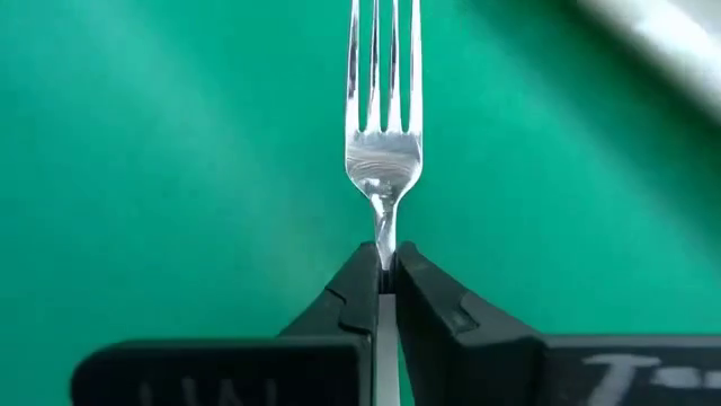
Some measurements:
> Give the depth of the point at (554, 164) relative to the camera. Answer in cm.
15.6
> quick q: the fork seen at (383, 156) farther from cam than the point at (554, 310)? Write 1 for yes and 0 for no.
0
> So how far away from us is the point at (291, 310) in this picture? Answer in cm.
14.9
